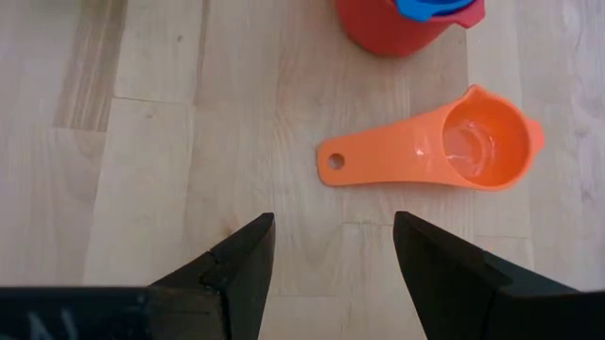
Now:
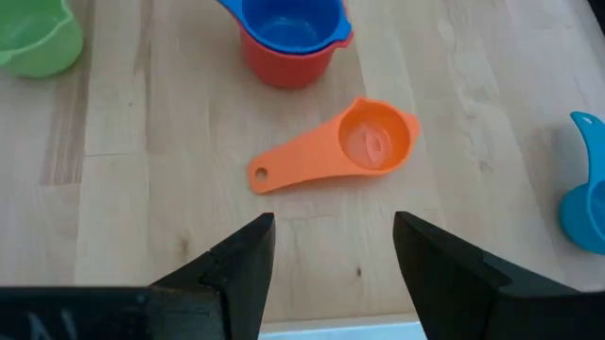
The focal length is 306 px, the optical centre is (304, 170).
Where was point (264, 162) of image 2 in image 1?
[341, 148]
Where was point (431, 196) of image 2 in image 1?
[522, 222]
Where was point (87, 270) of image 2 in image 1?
[104, 247]
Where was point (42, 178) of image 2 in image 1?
[55, 117]
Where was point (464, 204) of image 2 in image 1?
[557, 238]
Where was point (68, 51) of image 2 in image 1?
out of view
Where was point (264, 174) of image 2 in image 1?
[338, 161]
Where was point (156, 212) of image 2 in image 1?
[198, 186]
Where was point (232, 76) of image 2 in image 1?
[312, 27]
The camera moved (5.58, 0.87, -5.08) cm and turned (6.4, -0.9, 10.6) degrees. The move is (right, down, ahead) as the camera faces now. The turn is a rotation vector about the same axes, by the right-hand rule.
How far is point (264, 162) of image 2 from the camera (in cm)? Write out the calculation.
Match in image 1: (341, 148)
Lens distortion: small
Without the rotation = (341, 148) rotated by (-6.4, 0.9, -10.6) degrees = (344, 175)
Disparity in x = 344 − 264 = 80 px
Pixels from centre = 344 − 304 = 40 px
Depth = (focal length × move right − pixels from centre × move ahead) / disparity = (306 × 5.58 − 40 × (-5.08)) / 80 = (1707.48 − (-203.2)) / 80 = 1910.68 / 80 = 23.9 cm
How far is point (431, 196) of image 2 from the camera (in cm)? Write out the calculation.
Match in image 1: (522, 222)
Lens distortion: small
Without the rotation = (522, 222) rotated by (-6.4, 0.9, -10.6) degrees = (543, 215)
Disparity in x = 543 − 431 = 112 px
Pixels from centre = 543 − 304 = 239 px
Depth = (focal length × move right − pixels from centre × move ahead) / disparity = (306 × 5.58 − 239 × (-5.08)) / 112 = (1707.48 − (-1214.12)) / 112 = 2921.6 / 112 = 26.1 cm
